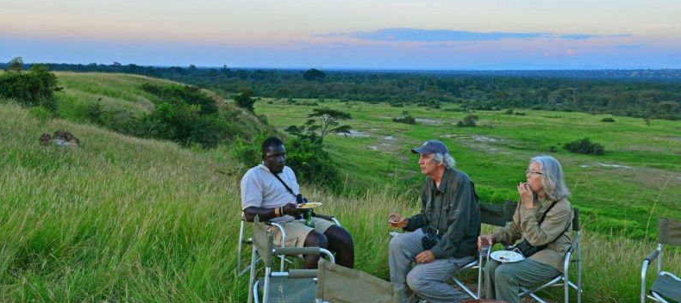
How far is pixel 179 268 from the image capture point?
494 cm

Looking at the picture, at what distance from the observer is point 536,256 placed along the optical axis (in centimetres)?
456

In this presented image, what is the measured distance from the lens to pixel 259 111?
6641 cm

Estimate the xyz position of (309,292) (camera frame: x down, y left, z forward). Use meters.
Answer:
(0.85, 0.18, 4.10)

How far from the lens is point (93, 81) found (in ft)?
122

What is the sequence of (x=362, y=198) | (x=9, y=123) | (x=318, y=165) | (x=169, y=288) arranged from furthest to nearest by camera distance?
(x=318, y=165)
(x=9, y=123)
(x=362, y=198)
(x=169, y=288)

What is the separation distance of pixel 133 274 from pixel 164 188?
2.91 m

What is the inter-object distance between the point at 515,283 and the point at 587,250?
1880 millimetres

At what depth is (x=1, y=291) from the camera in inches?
170

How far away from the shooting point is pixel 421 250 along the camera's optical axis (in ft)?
16.9

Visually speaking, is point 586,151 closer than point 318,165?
No

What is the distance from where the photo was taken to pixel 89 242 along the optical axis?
5.20m

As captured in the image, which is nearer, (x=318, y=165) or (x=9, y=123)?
(x=9, y=123)

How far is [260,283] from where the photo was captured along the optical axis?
4344mm

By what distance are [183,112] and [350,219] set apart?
20.6 m

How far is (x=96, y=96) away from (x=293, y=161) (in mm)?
14065

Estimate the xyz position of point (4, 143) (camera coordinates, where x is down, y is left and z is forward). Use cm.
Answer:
(-13, 527, 1089)

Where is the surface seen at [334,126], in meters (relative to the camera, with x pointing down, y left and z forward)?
(-1.69, 0.36, 45.04)

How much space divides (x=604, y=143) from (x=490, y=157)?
15247 mm

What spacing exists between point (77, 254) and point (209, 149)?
19650mm

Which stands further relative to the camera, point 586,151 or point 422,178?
point 586,151

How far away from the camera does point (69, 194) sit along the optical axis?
6655mm

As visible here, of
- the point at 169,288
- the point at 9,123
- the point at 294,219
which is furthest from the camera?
the point at 9,123
